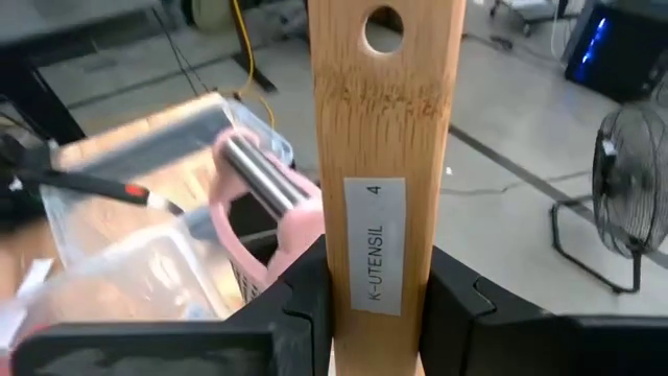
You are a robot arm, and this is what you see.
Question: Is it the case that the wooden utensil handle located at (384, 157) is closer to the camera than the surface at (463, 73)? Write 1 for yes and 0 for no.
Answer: 1

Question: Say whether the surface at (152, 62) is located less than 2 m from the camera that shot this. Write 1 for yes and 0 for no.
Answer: 0

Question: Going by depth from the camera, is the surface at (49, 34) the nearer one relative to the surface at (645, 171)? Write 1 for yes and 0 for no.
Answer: 1

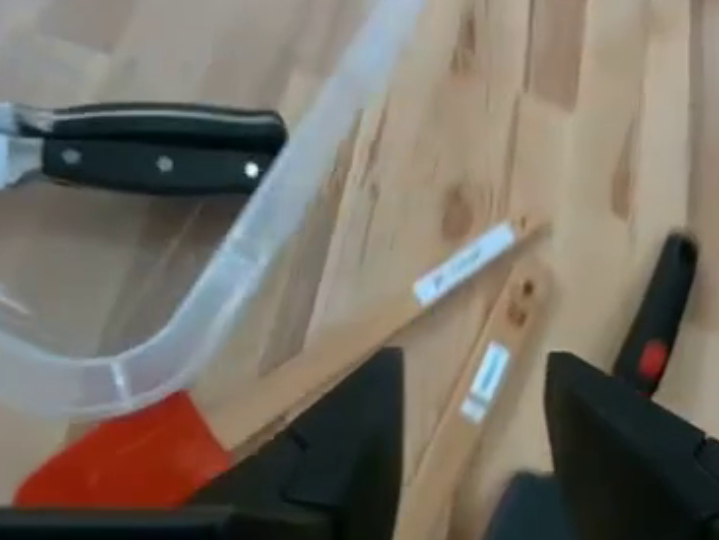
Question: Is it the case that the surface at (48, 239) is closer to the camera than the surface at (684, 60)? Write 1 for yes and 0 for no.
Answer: 1

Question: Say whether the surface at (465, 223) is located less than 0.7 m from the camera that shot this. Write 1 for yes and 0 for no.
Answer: 1

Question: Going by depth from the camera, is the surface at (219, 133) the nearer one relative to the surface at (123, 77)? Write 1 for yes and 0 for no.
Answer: 1

